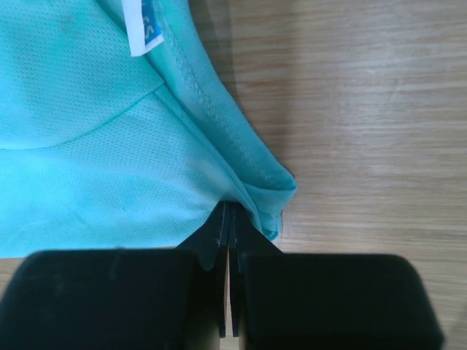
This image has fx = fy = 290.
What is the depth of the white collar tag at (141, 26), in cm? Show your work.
Actual size ≈ 1.1 cm
Endpoints: (126, 29), (158, 23)
Size in the image = √((158 - 126)² + (29 - 23)²) = 33 px
Depth = focal length × actual size / size in the image = 290 × 1.1 / 33 = 9.7 cm
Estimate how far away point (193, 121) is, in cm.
12.3
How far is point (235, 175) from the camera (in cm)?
13.0
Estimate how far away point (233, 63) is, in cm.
10.9
